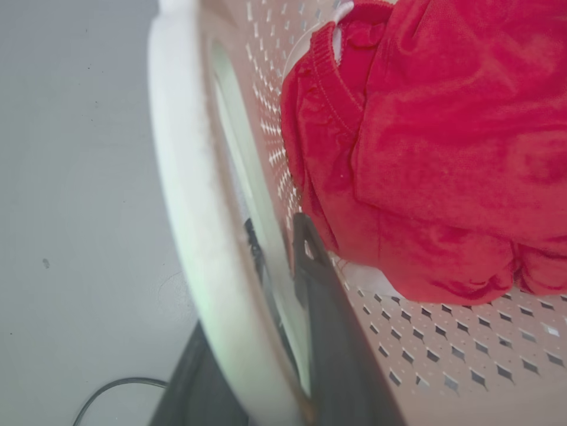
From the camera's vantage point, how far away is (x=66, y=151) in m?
0.40

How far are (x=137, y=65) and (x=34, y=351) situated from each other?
1.454 ft

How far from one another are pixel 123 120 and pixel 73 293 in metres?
0.26

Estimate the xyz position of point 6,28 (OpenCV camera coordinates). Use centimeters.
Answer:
(-39.9, -26.5, 38.3)

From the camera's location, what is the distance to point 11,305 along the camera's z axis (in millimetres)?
426

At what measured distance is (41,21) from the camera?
380 mm

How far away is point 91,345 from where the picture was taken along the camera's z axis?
0.41m

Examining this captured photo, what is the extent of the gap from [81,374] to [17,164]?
0.31 meters

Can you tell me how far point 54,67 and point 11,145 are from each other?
0.13 meters

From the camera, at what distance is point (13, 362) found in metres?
0.42

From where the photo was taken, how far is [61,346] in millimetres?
417

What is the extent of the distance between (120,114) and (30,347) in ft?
1.22

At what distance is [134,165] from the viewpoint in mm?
395

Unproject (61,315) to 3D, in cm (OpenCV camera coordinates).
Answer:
(-32.8, 15.1, 42.1)

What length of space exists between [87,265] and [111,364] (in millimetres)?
142

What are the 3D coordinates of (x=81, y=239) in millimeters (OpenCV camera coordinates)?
(-291, 38, 411)

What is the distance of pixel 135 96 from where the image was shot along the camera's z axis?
0.39m

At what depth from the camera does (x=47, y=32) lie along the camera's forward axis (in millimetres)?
381
